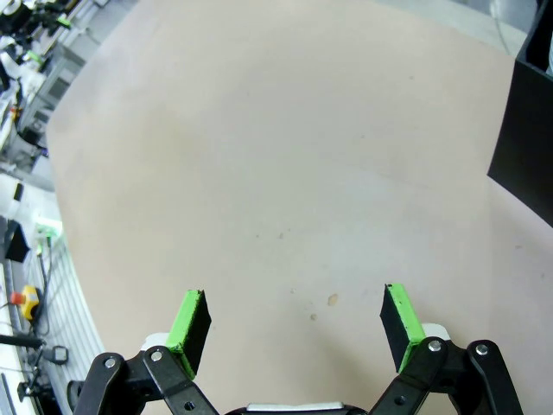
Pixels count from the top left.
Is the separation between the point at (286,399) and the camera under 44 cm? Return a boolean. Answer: True
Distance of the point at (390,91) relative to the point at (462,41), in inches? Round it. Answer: About 4 in apart.
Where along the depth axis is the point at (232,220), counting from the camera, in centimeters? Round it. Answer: I'd estimate 33 cm.
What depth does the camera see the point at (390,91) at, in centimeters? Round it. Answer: It's 29 cm away.
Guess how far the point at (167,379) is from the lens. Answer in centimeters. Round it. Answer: The point at (167,379) sits about 8 cm away.
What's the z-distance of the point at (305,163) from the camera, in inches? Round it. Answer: It's 12 in away.
